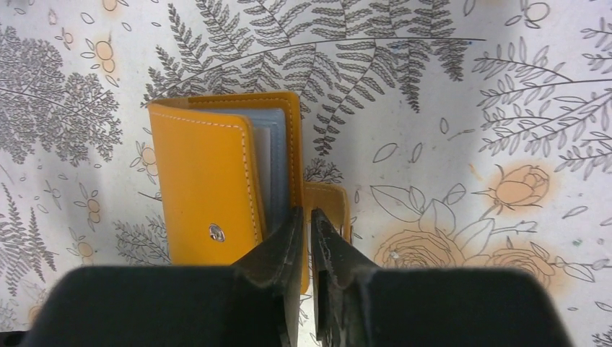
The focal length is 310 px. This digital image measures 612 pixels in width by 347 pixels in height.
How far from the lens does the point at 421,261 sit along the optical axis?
0.475 feet

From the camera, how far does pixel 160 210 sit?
0.597 ft

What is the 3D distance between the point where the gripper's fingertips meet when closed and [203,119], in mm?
68

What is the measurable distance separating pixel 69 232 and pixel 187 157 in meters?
0.119

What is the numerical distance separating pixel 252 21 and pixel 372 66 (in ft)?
0.187

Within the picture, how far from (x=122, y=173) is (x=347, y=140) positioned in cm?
13.6

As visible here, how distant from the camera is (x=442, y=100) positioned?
4.92 inches

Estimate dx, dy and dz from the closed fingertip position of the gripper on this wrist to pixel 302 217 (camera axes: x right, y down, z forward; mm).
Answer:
(-2, -1, -19)

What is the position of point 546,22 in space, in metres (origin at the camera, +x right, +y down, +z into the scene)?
(0.084, -0.055, 0.109)

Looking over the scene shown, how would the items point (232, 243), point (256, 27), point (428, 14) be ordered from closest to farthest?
point (428, 14)
point (256, 27)
point (232, 243)

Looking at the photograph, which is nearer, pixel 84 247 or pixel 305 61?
pixel 305 61

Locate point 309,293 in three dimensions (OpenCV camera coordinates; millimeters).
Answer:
(0, 62, 167)

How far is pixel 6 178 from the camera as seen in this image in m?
0.215

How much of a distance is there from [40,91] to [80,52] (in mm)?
42

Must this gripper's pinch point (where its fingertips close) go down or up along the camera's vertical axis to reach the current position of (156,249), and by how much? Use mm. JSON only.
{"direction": "down", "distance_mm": 26}

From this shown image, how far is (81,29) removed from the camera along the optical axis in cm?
16.6

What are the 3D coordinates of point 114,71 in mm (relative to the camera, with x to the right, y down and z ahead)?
(-105, -57, 167)

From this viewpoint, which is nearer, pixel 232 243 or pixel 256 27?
pixel 256 27

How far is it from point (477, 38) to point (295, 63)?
7.3cm

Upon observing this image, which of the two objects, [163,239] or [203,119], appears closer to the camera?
[203,119]

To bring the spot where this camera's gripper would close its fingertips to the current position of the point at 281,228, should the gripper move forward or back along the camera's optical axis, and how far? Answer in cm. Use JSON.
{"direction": "back", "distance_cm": 3.5}

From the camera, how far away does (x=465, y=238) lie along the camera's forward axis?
13.6 cm

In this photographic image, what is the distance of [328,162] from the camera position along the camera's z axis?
145 millimetres

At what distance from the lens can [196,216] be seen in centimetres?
17.5

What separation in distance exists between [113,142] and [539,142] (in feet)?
0.691

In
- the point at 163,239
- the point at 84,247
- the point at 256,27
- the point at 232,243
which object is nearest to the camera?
the point at 256,27

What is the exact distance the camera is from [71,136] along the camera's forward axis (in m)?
0.187
